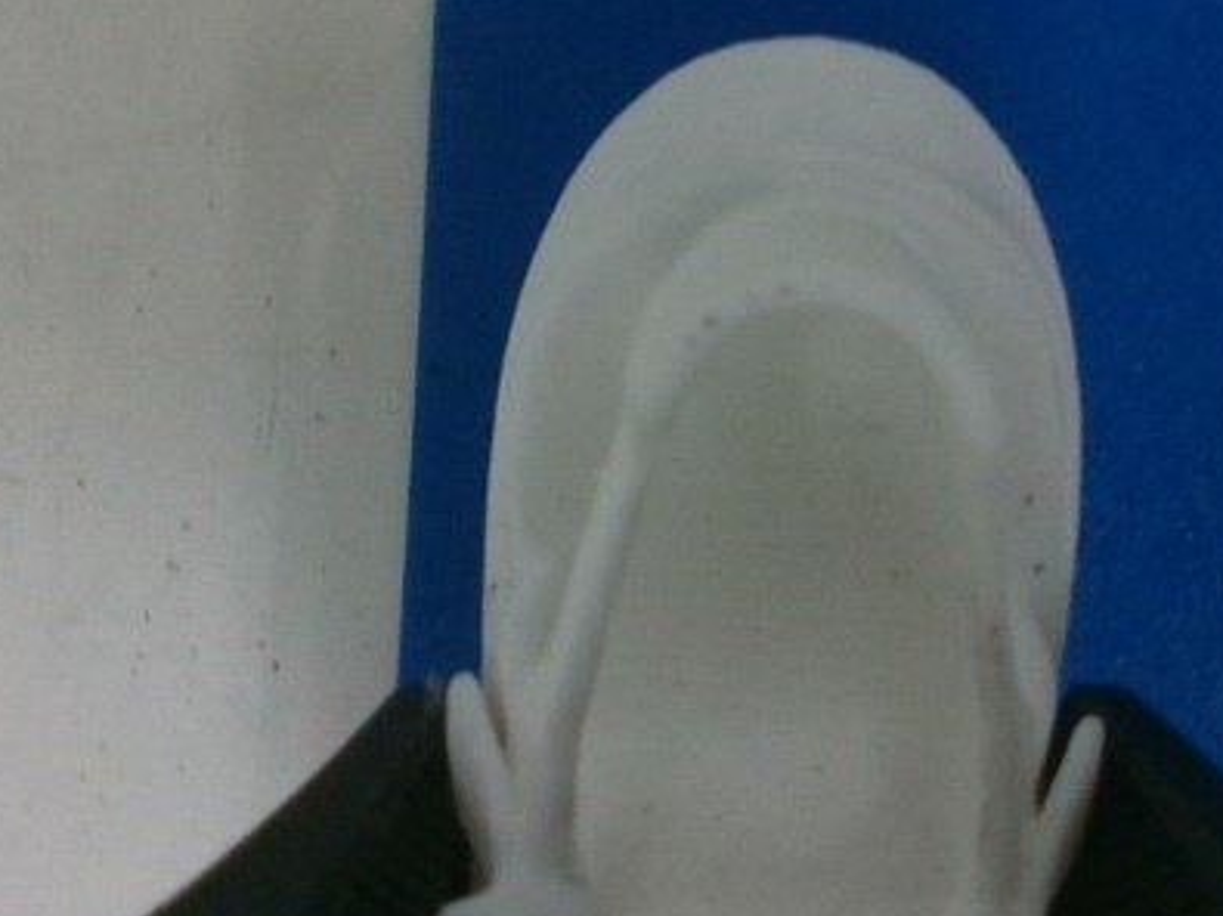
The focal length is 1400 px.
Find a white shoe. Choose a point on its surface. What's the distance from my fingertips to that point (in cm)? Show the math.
Where the fingertips would meet: pixel (737, 833), depth ≈ 11.9 cm
White shoe: pixel (750, 738), depth ≈ 12.9 cm
Ahead = object depth - fingertip depth = 12.9 - 11.9 = 1.0 cm
Right of the fingertips ≈ 0.2 cm
Down from the fingertips ≈ -0.6 cm
Distance = √(ahead² + right² + down²) = √(1.0² + 0.2² + (-0.6)²) = 1.2 cm
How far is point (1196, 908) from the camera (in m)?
0.092
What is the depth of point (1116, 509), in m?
0.126
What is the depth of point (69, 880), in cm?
16.4
